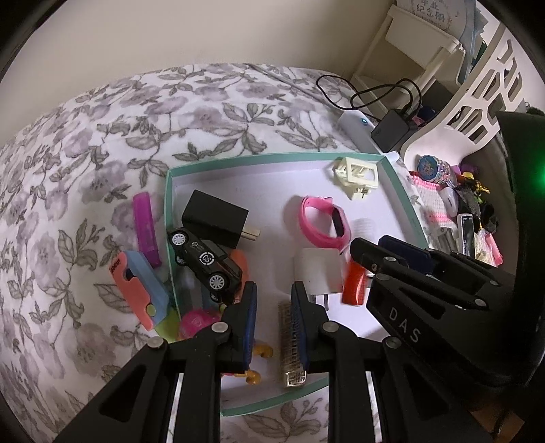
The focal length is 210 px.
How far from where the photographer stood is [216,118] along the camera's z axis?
10.05 inches

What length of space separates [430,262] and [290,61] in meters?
0.519

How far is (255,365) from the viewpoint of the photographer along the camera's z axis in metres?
0.163

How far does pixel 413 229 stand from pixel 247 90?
0.342m

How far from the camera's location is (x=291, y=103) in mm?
304

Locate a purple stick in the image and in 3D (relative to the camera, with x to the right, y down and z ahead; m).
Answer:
[146,225], at (-0.122, -0.009, 0.180)

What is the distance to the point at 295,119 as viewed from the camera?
0.286 metres

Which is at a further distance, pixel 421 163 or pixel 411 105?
pixel 421 163

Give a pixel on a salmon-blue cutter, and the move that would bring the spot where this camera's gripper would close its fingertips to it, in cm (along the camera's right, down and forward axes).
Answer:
(136, 290), offset (-11.3, 1.2, 1.4)

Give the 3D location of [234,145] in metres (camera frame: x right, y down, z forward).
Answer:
(-0.046, -0.111, 0.243)

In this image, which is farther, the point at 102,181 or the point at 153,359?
the point at 102,181

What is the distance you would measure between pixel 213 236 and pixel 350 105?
1.275ft

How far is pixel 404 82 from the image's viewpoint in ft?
1.504

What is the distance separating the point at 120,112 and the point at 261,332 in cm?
37.4

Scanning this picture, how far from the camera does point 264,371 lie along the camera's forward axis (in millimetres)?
163

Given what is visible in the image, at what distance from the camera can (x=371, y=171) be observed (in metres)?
0.243

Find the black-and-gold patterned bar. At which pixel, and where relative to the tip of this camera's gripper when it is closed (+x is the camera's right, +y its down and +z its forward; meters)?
(290, 341), offset (0.016, 0.057, 0.033)

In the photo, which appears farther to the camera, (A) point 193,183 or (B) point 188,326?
(A) point 193,183

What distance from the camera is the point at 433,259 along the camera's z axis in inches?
4.60

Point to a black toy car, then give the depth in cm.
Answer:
(204, 266), 13.5 cm

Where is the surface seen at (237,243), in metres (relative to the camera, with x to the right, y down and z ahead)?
(-0.029, 0.008, 0.180)
